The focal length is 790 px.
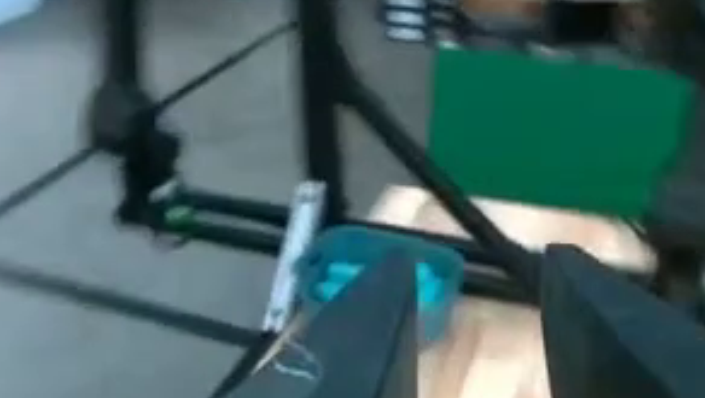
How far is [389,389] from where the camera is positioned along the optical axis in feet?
0.231

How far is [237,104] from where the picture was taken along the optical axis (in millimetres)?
3584

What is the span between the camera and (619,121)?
1590 mm

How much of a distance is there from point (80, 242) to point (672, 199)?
7.633 ft

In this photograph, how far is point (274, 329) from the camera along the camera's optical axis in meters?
0.795

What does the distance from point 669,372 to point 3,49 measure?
4805 mm

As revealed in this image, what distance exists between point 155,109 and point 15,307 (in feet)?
5.714

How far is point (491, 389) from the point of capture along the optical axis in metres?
0.708

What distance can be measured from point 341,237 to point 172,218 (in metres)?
0.245

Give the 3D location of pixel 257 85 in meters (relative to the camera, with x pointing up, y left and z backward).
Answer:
(0.546, 0.443, -3.775)

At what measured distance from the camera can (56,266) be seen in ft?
8.411

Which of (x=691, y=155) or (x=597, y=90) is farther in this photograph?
(x=597, y=90)

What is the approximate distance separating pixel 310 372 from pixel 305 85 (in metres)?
0.738

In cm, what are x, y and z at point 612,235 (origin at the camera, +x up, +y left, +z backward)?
(-4.2, -30.3, -89.6)

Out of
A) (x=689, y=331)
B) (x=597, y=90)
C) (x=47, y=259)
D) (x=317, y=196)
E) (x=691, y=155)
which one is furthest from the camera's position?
(x=47, y=259)

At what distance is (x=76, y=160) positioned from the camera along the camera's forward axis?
3225mm

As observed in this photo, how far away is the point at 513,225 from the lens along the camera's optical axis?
3.045 ft

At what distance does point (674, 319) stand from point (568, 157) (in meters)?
1.645

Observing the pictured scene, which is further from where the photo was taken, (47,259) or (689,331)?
(47,259)

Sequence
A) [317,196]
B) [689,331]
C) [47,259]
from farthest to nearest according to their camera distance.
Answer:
[47,259]
[317,196]
[689,331]

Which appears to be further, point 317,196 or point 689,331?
point 317,196

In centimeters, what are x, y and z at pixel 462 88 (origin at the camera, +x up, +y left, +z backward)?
(25.9, -25.9, -180.2)

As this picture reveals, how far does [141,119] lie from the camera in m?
0.872
